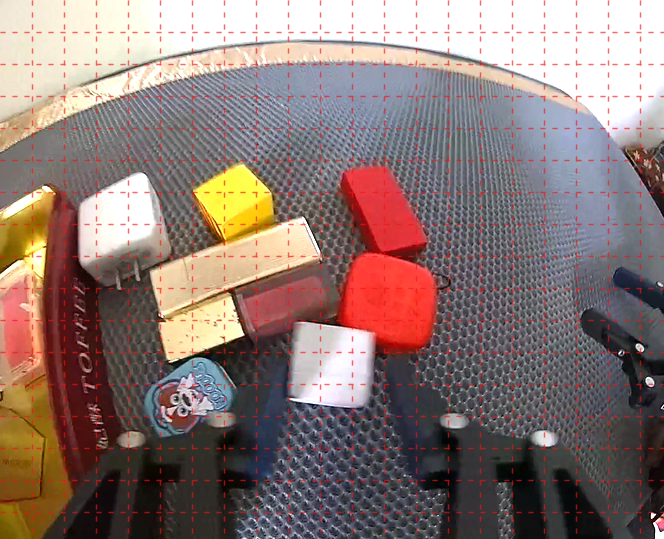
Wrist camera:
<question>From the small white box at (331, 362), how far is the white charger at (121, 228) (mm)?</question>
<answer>119</answer>
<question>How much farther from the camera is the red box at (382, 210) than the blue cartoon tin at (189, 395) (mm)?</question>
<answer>55</answer>
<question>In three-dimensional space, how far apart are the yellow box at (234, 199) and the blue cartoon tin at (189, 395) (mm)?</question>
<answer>92</answer>
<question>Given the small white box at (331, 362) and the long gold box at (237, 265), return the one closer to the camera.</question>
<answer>small white box</answer>
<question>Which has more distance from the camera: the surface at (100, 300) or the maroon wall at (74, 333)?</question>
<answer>surface at (100, 300)</answer>
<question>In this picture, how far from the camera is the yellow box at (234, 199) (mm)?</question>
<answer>143</answer>
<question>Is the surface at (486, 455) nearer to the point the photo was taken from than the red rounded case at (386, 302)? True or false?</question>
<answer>True</answer>
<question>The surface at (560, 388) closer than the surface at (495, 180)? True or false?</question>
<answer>True</answer>
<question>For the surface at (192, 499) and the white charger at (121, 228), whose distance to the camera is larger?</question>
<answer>white charger at (121, 228)</answer>
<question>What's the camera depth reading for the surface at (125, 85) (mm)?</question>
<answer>236</answer>
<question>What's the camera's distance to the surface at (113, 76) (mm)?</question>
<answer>249</answer>
